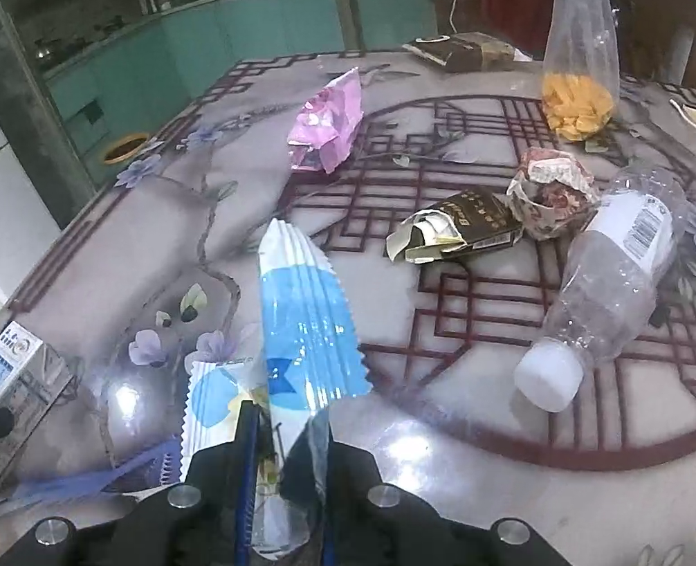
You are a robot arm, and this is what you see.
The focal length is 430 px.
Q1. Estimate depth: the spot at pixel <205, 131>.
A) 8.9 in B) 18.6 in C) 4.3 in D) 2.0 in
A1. B

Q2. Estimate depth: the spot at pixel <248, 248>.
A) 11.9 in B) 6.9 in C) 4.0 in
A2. A

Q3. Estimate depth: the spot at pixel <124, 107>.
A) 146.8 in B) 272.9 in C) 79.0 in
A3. C

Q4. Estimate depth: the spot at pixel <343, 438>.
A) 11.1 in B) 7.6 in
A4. B

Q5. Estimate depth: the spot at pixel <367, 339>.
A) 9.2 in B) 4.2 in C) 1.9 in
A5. A

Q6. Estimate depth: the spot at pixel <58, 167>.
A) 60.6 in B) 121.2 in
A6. A

